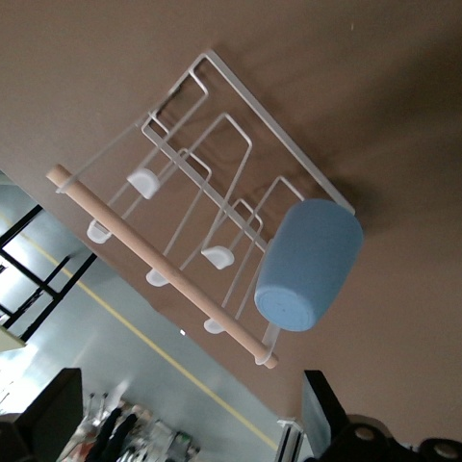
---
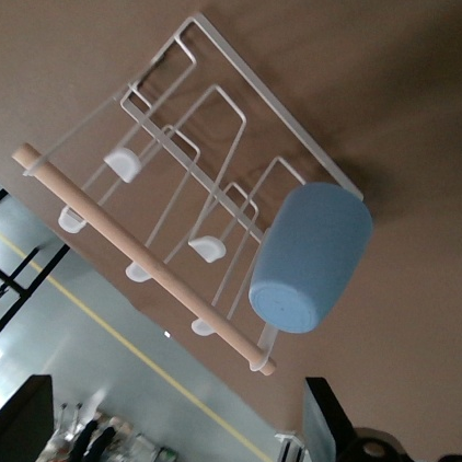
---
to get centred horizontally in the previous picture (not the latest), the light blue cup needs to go left.
